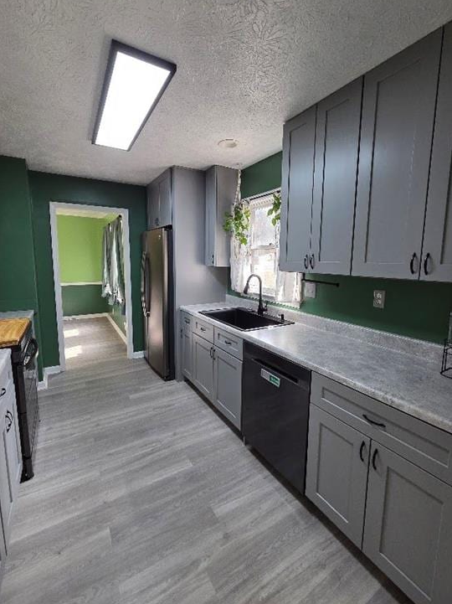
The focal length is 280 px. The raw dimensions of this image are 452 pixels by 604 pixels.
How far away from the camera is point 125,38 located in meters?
1.28

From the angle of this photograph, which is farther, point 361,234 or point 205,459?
point 205,459

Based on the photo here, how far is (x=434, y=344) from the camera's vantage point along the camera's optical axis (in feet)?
5.28

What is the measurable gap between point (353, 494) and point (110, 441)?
6.10ft

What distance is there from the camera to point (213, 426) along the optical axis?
8.44 ft

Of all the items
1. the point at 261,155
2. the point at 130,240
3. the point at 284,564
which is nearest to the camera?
the point at 284,564

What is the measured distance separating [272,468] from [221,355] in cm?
94

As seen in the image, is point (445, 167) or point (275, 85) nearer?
point (445, 167)

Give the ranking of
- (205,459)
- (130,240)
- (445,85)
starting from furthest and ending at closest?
(130,240) → (205,459) → (445,85)

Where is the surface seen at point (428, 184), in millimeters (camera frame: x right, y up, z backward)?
(928, 537, -1297)

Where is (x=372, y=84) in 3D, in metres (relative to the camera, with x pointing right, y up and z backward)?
(0.77, 1.15, -1.48)

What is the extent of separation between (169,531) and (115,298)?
4.20 m

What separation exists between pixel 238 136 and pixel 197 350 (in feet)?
6.62

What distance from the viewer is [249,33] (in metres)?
1.24

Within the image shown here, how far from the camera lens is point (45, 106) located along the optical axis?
1861 mm

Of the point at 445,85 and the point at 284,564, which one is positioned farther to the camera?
the point at 284,564

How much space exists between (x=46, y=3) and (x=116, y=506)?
250cm

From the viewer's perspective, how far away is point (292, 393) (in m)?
1.73

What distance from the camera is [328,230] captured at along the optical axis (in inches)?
71.6

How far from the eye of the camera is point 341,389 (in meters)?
1.41

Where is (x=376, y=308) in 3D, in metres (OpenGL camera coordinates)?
(1.01, -0.04, -1.92)

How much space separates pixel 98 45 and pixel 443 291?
7.04ft

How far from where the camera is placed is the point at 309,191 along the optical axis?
76.1 inches
